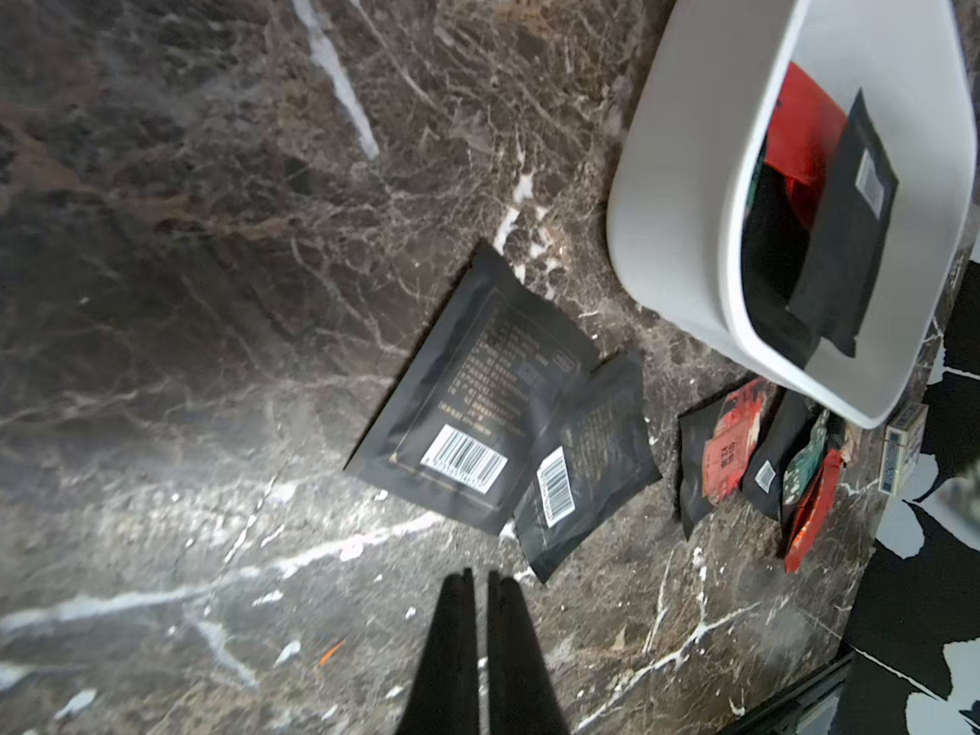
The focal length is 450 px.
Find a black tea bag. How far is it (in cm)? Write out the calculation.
Location: (503, 358)
Edges: (419, 504), (544, 299)
Apparent span = √((544 - 419)² + (504 - 299)²) = 240 px
Real span ≈ 8.9 cm
Distance = focal length · real span / apparent span = 450 · 8.9 / 240 = 16.7 cm
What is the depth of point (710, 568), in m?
0.326
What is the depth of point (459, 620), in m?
0.079
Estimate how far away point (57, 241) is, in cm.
10.0
